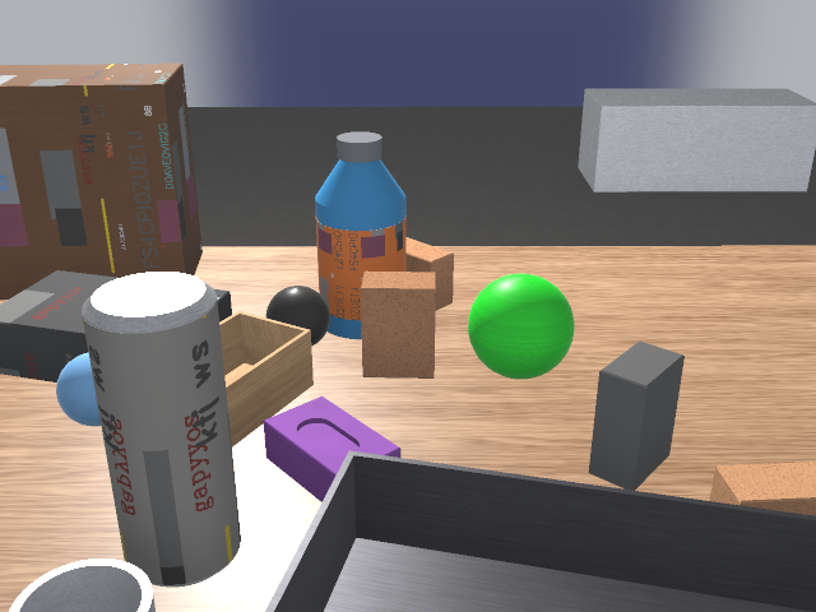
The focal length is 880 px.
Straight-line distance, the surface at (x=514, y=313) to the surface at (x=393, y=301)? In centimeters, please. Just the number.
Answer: 7
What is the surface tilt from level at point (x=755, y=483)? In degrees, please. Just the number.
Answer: 0
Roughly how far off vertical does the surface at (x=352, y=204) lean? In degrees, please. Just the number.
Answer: 33
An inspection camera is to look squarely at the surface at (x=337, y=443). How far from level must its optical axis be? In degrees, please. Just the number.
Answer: 90
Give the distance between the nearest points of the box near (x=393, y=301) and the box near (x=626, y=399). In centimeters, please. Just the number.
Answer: 13
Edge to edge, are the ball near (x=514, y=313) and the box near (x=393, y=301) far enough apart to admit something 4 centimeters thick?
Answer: no
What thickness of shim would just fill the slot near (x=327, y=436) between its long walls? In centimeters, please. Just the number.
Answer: 2
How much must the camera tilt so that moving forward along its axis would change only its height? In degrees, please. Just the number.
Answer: 65
